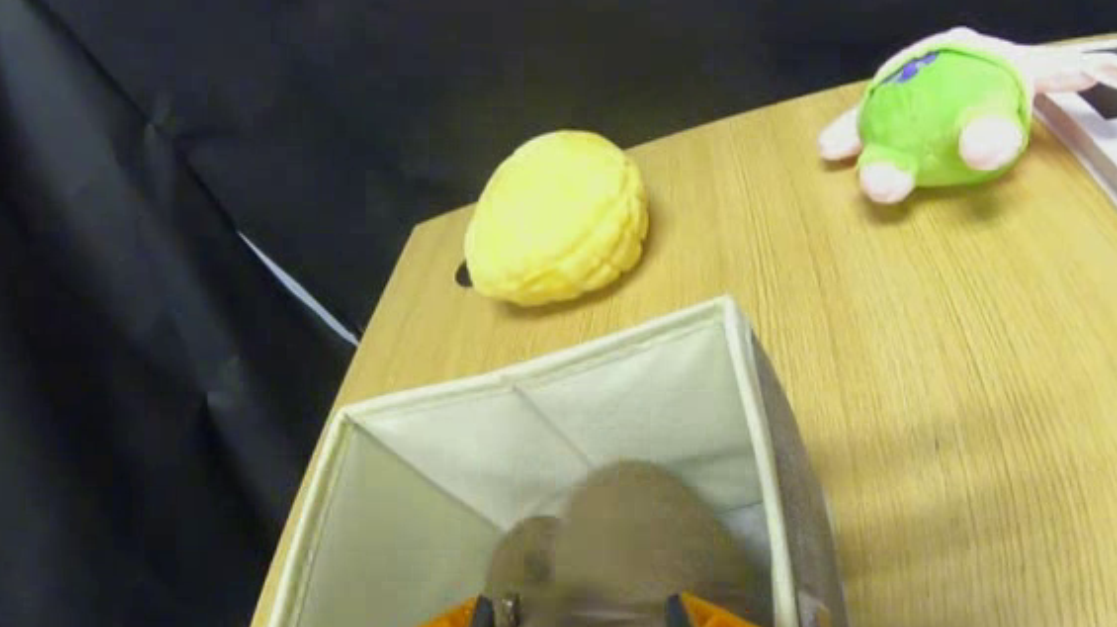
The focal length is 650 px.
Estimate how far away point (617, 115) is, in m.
0.759
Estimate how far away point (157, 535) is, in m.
0.677
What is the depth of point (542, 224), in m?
0.487
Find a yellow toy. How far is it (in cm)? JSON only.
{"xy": [556, 218], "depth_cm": 48.6}
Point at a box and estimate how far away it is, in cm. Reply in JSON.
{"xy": [556, 471], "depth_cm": 29.8}
